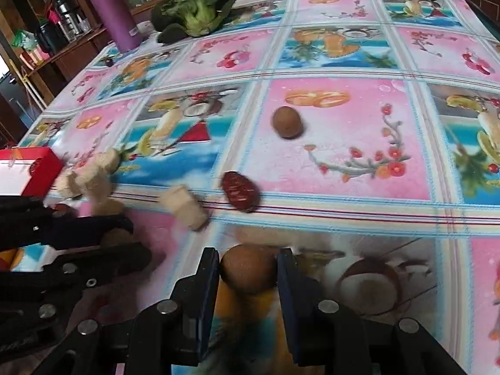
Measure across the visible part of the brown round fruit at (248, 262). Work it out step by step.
True span ≈ 2.3 cm
Edge pixels: (248, 244), (248, 294)
Span in the image = 294 - 244 = 50 px
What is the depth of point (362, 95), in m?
0.197
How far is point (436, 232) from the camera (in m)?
0.117
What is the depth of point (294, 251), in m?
0.136
